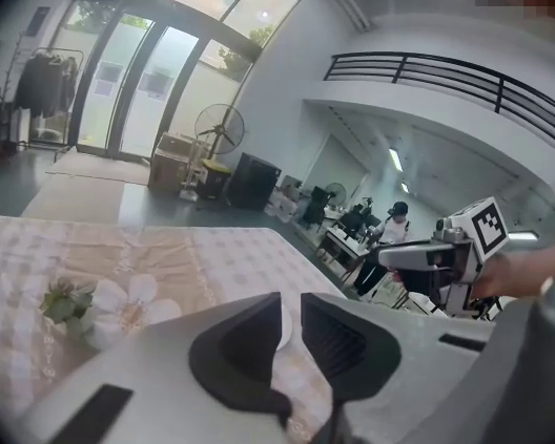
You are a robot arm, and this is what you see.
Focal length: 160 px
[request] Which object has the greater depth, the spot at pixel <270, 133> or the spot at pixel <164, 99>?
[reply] The spot at pixel <270, 133>.
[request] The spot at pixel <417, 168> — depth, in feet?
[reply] 9.4 ft.
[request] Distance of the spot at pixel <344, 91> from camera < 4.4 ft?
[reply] Nope.
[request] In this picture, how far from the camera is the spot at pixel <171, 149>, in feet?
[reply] 6.5 ft.
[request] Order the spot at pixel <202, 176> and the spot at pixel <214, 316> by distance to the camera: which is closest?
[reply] The spot at pixel <214, 316>.
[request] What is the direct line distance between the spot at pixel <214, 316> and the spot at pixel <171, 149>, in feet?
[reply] 8.9 ft.
